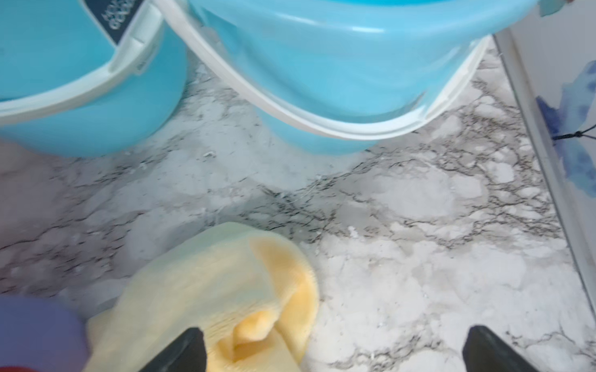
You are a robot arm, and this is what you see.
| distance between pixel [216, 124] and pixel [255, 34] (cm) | 19 |
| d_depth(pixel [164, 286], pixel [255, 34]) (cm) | 7 |
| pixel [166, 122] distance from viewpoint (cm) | 29 |
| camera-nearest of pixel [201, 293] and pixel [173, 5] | pixel [173, 5] |
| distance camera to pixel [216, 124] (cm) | 28 |
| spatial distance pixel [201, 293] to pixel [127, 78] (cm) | 15 |
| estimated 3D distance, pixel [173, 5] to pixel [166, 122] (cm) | 20 |
